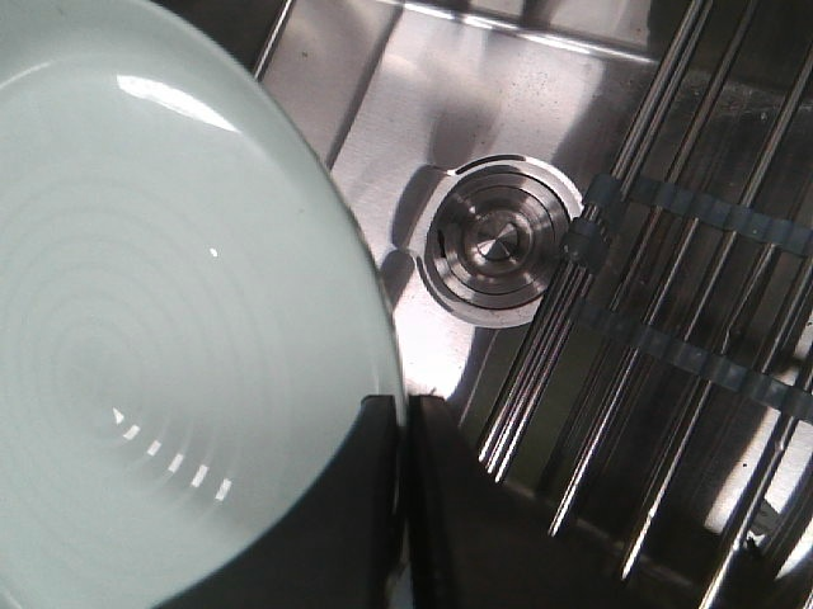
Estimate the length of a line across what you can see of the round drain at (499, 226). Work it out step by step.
True size ≈ 13.4 cm
Opposite edges: (461, 316), (529, 160)
Apparent size = √((529 − 461)² + (316 − 160)²) = 170 px
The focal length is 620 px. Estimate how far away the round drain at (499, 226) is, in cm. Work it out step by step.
Depth = focal length × true size ÷ apparent size = 620 × 13.4 ÷ 170 = 48.9 cm
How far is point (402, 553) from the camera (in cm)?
11.2
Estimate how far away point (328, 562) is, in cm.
6.4
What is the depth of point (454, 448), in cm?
9.3
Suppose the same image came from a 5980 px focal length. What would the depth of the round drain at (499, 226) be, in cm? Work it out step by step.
Depth = focal length × true size ÷ apparent size = 5980 × 13.4 ÷ 170 = 471.4 cm
